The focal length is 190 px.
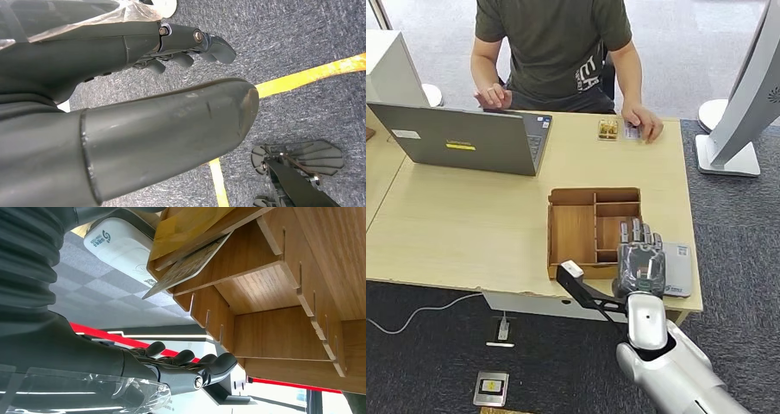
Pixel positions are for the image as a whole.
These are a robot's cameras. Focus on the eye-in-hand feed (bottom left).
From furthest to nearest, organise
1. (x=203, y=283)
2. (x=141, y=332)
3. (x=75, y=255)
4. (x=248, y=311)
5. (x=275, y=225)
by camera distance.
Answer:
(x=141, y=332) > (x=75, y=255) > (x=248, y=311) > (x=203, y=283) > (x=275, y=225)

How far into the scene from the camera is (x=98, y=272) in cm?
214.0

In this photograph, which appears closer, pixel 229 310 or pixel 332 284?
pixel 332 284

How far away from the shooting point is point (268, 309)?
0.636 feet

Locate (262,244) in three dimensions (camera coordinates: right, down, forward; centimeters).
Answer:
(4.6, -3.8, 11.0)

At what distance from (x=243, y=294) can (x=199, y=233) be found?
0.096 metres

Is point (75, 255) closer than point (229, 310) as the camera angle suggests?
No

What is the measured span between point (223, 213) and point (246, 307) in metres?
0.123

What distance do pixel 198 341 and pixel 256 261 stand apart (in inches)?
132.50

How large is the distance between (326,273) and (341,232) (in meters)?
0.032

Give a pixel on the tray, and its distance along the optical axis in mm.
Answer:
(279,315), 184 mm

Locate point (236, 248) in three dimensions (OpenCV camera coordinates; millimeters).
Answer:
(35, -41, 125)

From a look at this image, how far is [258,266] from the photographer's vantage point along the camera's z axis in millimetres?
107

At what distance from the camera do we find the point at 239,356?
0.666 ft

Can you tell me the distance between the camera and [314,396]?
9.538ft

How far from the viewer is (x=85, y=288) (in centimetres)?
275.2

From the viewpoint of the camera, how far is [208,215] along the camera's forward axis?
0.118 m

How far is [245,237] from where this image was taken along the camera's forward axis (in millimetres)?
123
